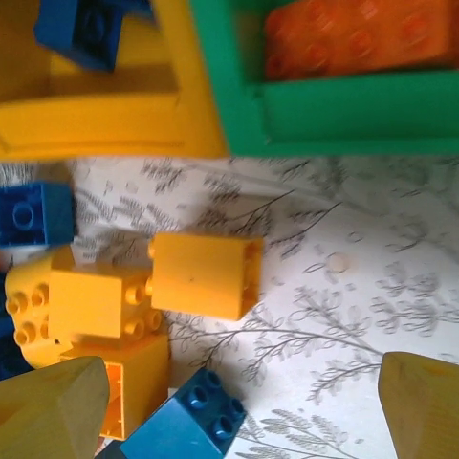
Query: Hit the blue brick near <35, 212> sideways toward the nearest side edge of the frame. Which way is that, right or left?
Result: left
Query: Were the blue brick near <35, 212> dragged directly toward the gripper, would it drift left or right in this view?
Result: right
